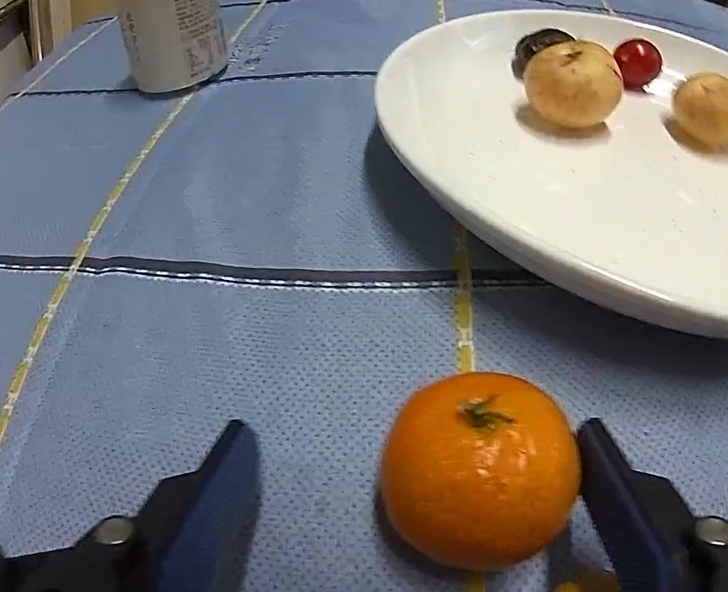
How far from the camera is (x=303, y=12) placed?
15.00 inches

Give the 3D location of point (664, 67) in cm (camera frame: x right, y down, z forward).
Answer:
(18.4, -14.4, 26.0)

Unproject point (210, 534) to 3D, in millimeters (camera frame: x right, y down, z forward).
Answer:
(-30, 44, 87)

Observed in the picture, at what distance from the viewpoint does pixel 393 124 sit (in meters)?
0.182

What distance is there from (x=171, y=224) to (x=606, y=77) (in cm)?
19.9

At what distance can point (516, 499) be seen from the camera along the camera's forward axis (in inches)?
3.58

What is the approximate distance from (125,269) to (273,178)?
0.076 m

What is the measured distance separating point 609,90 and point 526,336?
12.6 cm

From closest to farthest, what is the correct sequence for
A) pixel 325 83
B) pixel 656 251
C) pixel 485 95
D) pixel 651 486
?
pixel 651 486, pixel 656 251, pixel 485 95, pixel 325 83

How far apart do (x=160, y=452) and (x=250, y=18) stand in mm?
369

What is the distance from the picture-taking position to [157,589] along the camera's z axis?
0.065 metres

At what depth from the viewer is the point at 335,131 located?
0.807 ft

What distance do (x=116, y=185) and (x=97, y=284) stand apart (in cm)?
6.7

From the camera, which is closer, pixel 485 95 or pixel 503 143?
pixel 503 143

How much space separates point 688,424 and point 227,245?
0.175m

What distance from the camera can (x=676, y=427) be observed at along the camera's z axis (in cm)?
13.2

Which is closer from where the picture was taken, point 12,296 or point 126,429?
point 126,429

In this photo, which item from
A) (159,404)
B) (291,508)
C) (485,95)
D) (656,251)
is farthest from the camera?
(485,95)

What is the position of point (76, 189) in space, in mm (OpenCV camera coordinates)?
(-148, -53, 232)

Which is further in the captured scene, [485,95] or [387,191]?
[485,95]

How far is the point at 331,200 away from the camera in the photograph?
8.28 inches

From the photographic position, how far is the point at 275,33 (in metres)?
0.352

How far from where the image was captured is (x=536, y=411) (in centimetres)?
10.1
